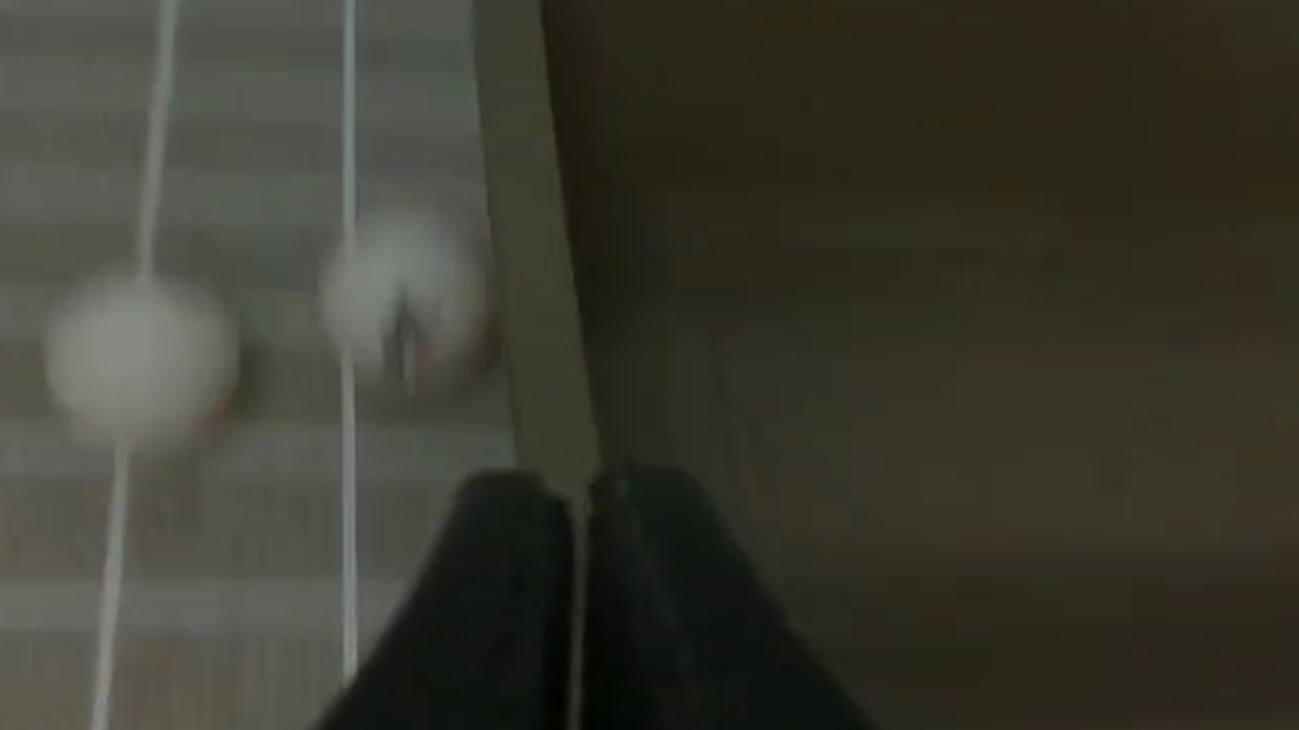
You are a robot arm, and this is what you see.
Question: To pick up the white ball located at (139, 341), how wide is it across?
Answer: 4.0 cm

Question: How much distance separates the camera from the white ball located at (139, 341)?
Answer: 42.2 cm

